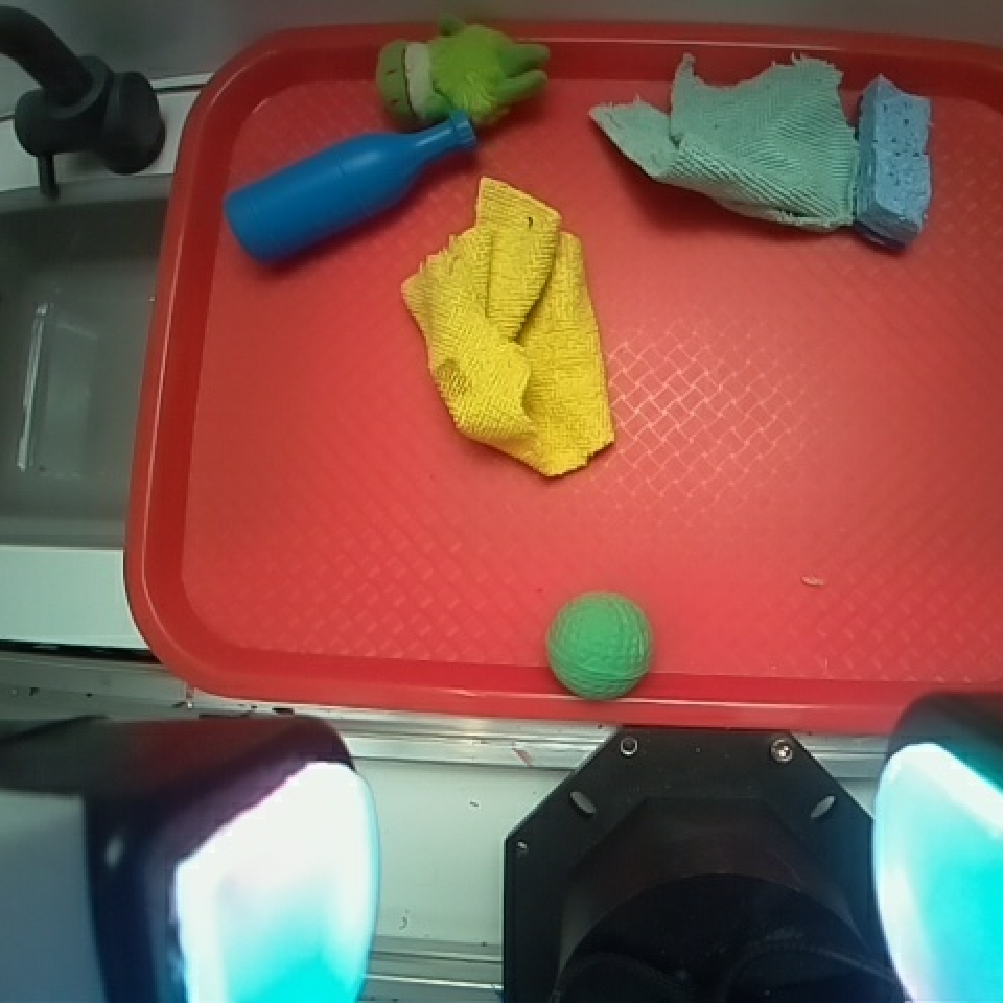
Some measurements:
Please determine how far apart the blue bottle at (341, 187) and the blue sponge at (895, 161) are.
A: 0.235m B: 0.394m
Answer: A: 0.235m
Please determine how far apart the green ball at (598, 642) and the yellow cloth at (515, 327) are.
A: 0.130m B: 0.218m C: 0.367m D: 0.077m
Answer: A: 0.130m
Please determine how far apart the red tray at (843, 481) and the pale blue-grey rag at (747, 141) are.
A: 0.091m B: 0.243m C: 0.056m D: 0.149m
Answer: D: 0.149m
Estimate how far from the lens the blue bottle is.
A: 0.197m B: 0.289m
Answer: B: 0.289m
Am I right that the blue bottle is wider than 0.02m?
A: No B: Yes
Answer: B: Yes
